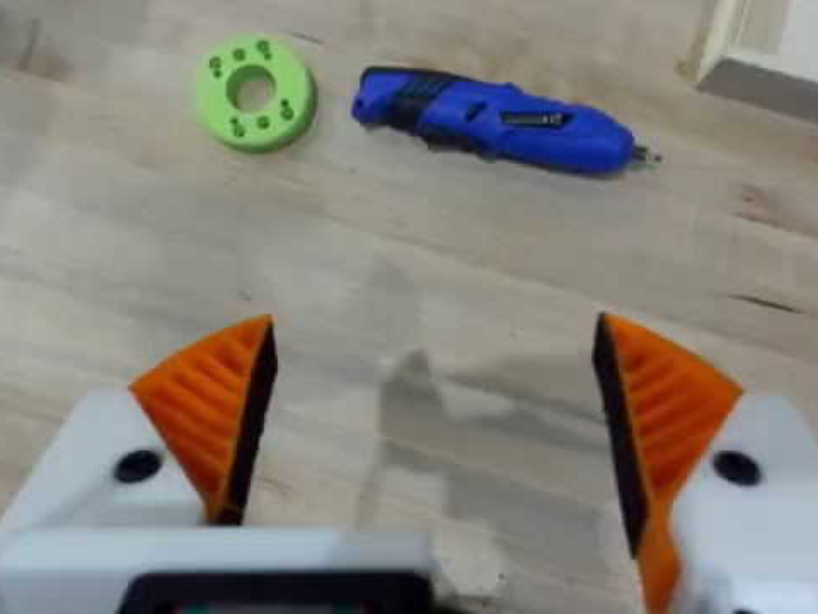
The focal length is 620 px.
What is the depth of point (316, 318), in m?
0.47
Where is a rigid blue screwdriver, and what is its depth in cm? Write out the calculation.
Position in the image: (491, 125)
Opposite edges: (355, 92), (646, 151)
Size in the image = sqrt((646 - 355)^2 + (151 - 92)^2) = 297 px
Physical size ≈ 22.1 cm
Distance from the camera = focal length * physical size / size in the image = 620 * 22.1 / 297 = 46.1 cm
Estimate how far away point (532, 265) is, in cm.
46.8
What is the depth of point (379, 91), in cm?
44.7
